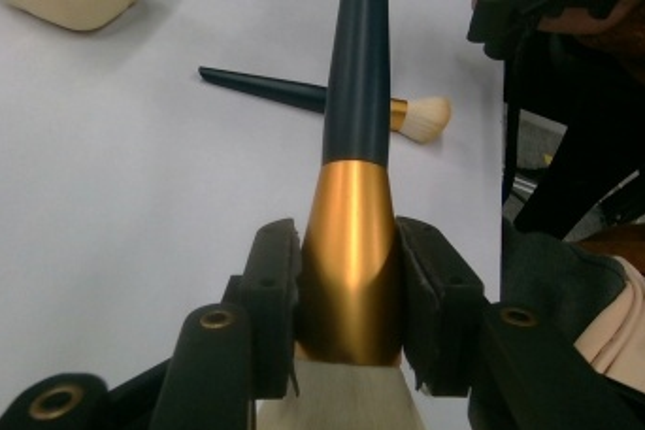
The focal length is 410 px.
Question: Estimate the physical length of the gold ferrule @ (x=347, y=312) from the picture. Answer in cm. Answer in JSON.
Answer: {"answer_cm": 3.9}

Question: What's the actual width across the gold ferrule @ (x=347, y=312) in cm? Answer in JSON.
Answer: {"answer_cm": 1.8}

Question: Next, the distance between the brush @ (x=417, y=117) and the gold ferrule @ (x=347, y=312). Answer in cm. Answer in JSON.
Answer: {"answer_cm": 23.9}

Question: The gold ferrule @ (x=347, y=312) or the brush @ (x=417, y=117): which one is nearer the camera? Answer in JSON.
Answer: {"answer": "gold ferrule"}

